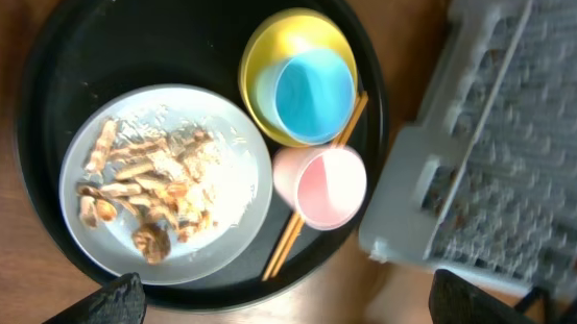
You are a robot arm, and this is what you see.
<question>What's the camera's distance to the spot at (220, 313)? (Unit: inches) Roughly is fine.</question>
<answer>15 inches.</answer>
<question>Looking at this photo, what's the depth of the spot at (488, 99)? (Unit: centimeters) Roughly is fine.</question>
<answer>38 centimeters.</answer>
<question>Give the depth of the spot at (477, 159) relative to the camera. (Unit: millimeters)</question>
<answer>448 millimeters.</answer>
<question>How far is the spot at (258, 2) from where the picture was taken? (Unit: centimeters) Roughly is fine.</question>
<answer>33 centimeters.</answer>
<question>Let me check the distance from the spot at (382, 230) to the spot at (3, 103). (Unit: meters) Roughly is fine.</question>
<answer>0.40 meters.</answer>
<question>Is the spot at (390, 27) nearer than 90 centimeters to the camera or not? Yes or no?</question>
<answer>Yes.</answer>
